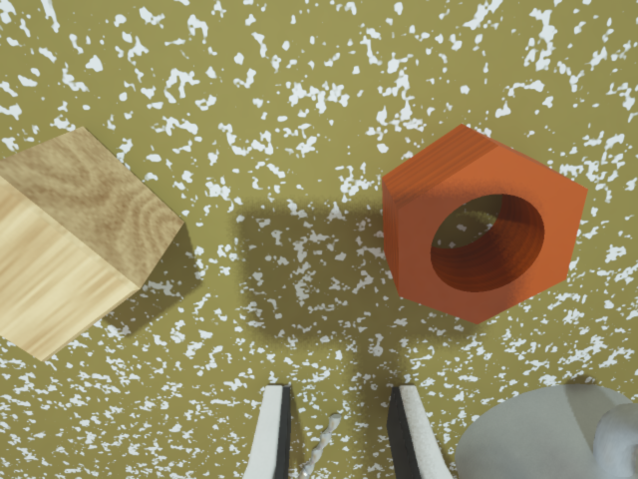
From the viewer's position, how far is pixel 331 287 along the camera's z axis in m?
0.112

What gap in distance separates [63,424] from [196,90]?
13.2 cm

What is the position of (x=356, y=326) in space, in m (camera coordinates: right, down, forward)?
(0.012, 0.027, 0.119)

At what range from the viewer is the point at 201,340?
12.1 cm

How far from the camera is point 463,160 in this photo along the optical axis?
76 millimetres

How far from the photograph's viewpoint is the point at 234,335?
0.120m

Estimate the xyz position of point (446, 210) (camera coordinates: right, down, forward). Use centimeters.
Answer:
(2.6, -0.6, 7.8)

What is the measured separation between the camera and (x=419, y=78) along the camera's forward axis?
0.085m

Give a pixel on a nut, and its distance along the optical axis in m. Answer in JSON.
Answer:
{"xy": [503, 251], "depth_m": 0.095}

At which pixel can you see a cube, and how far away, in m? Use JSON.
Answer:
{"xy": [73, 239], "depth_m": 0.068}

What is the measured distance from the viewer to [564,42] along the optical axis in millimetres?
82

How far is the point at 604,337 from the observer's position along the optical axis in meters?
0.124

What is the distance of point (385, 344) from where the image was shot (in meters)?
0.123
